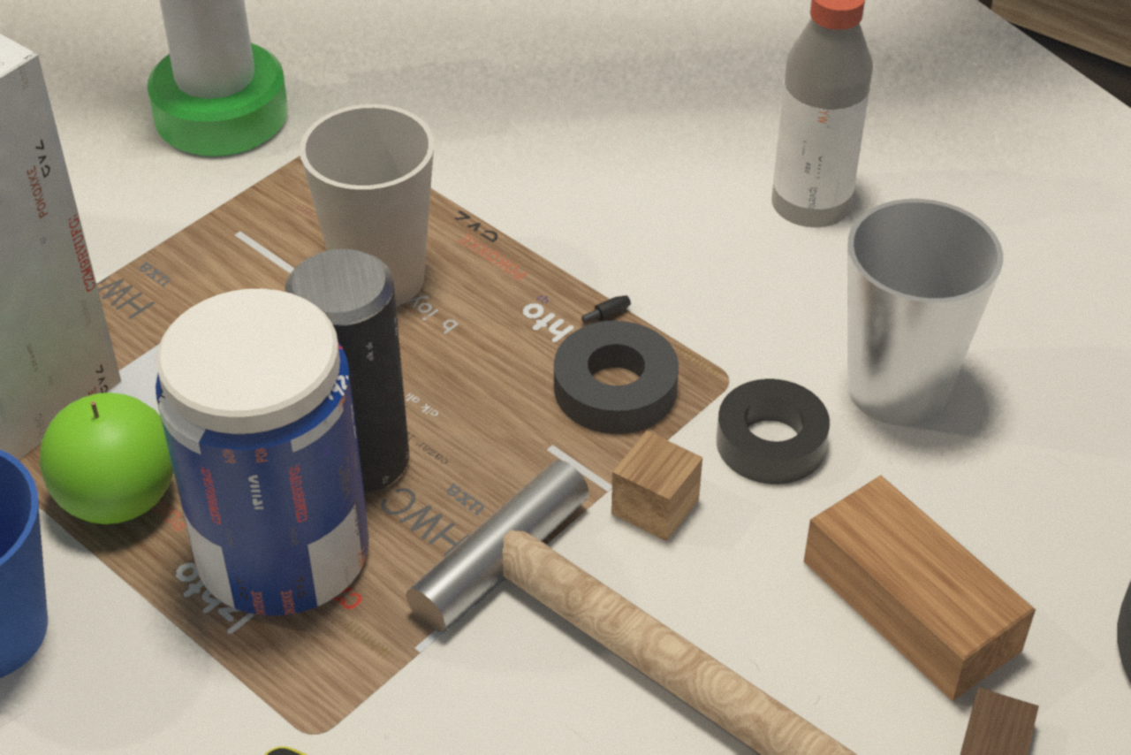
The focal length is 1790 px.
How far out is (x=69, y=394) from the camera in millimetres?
975

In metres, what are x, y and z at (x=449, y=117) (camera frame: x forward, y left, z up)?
(1.173, 0.076, 0.170)

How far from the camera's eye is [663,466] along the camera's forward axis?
3.019ft

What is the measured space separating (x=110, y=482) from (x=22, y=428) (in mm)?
91

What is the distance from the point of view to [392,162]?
1.038 meters

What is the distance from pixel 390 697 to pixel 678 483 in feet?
0.592

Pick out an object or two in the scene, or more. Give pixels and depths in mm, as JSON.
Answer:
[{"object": "cup", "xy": [373, 209], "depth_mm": 981}, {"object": "hammer", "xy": [603, 614], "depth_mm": 867}]

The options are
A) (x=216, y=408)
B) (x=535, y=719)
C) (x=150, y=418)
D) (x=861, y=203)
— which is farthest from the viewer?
(x=861, y=203)

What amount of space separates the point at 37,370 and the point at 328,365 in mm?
220

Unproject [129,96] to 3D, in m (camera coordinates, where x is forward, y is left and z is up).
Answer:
(1.187, 0.289, 0.186)

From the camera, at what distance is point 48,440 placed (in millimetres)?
906

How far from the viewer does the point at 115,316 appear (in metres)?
1.043

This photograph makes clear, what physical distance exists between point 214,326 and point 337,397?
66mm

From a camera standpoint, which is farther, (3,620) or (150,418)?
(150,418)

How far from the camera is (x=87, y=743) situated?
0.845 metres

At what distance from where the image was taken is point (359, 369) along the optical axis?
87.8cm

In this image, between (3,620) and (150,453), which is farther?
(150,453)

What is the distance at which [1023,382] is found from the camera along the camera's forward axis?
1.009m
